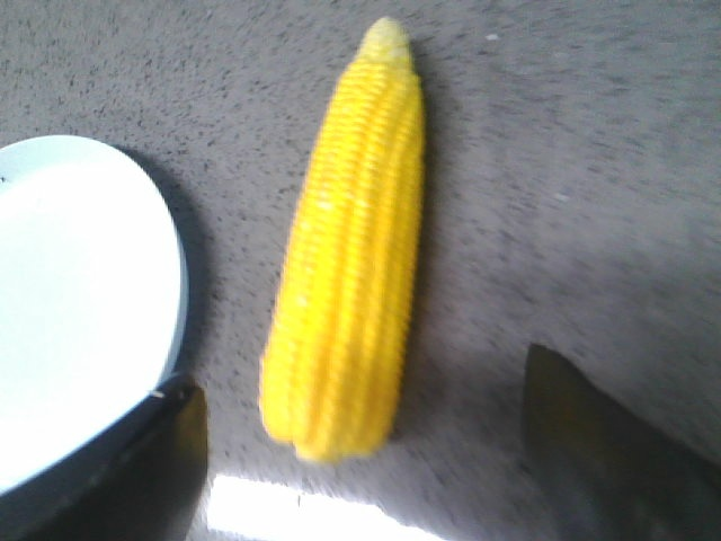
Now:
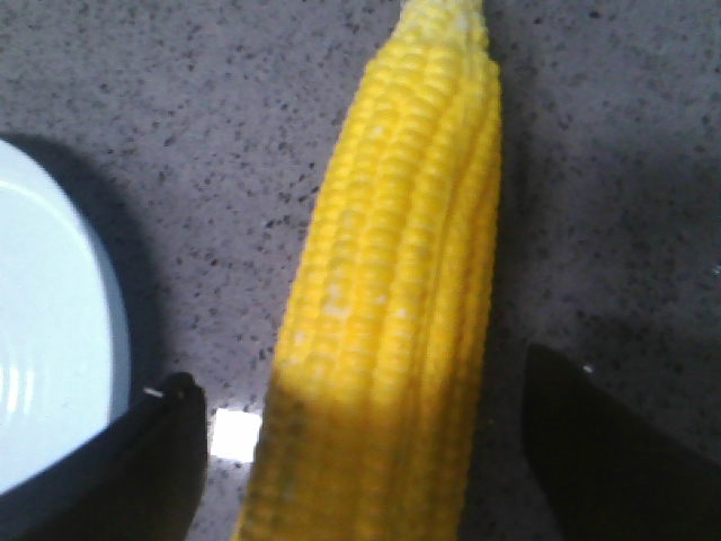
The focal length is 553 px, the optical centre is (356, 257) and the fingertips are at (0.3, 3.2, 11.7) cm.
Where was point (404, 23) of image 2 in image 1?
[359, 54]
